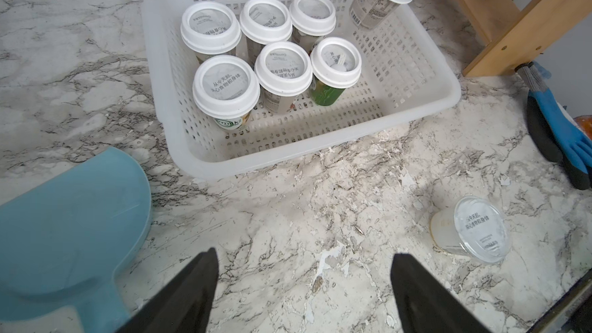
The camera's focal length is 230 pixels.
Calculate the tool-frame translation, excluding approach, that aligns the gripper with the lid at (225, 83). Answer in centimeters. The alignment correction needed for the lid at (225, 83) in the gripper's frame is 8.5 cm to the left and 2.3 cm up.
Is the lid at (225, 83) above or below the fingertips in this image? In the image, the lid at (225, 83) is above the fingertips.
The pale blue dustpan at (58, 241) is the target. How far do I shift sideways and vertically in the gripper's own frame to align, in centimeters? The gripper should go 24.6 cm to the left and 10.3 cm down.
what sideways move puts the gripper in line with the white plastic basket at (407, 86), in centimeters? Roughly 15.1 cm to the right.
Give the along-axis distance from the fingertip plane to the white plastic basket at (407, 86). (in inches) Roughly 10.3 in.
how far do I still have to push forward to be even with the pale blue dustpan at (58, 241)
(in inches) Around 3.8 in to go.
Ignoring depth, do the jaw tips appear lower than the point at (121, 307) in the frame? No.
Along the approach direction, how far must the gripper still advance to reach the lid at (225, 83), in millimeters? It's 180 mm.
